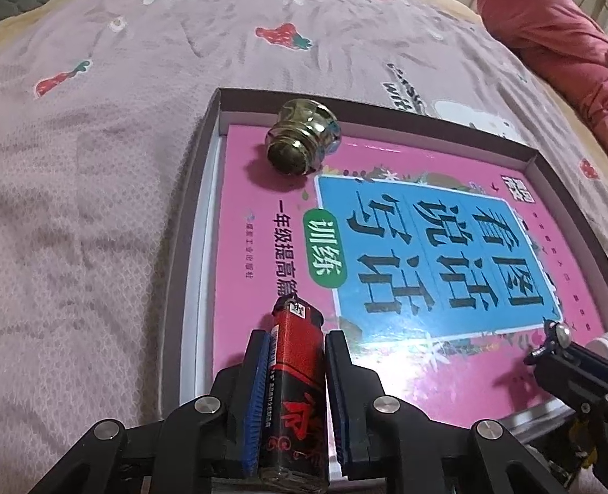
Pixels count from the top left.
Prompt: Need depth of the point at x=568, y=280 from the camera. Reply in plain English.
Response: The distance between the camera and the point at x=568, y=280 comes out to 20.5 cm.

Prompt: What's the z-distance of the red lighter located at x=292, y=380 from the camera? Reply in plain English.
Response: In this image, the depth of the red lighter located at x=292, y=380 is roughly 10.2 cm.

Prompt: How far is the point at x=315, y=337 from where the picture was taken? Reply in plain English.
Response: In this image, the depth of the point at x=315, y=337 is roughly 11.9 cm.

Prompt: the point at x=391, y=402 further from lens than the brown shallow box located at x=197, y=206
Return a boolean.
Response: False

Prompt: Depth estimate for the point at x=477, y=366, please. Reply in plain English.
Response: The point at x=477, y=366 is at a depth of 14.9 cm.

